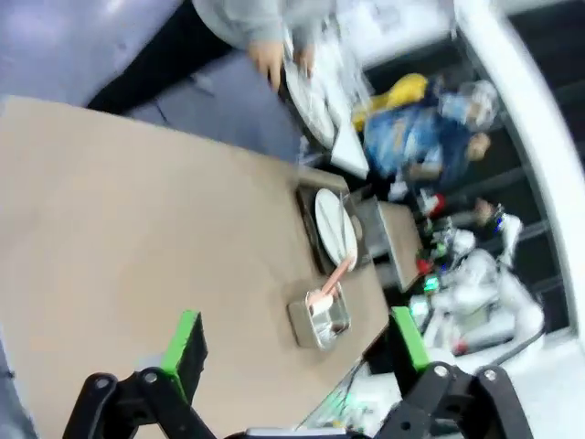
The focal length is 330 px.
Query: Can you tell me which is farther away, the surface at 91,33 or the surface at 241,362?
Result: the surface at 91,33
Query: what is distance of the surface at 317,176 to the camera
Report lengths in inches. A rough figure will do.
Result: around 42 inches
Query: Say the depth of the surface at 249,262. Report lengths in inches. A rough figure will do.
Result: around 25 inches
Query: Taking depth into account, what's the distance between the surface at 249,262 and the surface at 91,33 (inches)? A rough figure will do.
Result: around 64 inches
Query: Is the surface at 411,262 nearer to the camera than the surface at 106,227, or the other way round?
Result: the surface at 106,227
Query: Give me the depth of the surface at 268,226. Report lengths in inches. A rough figure will do.
Result: around 29 inches
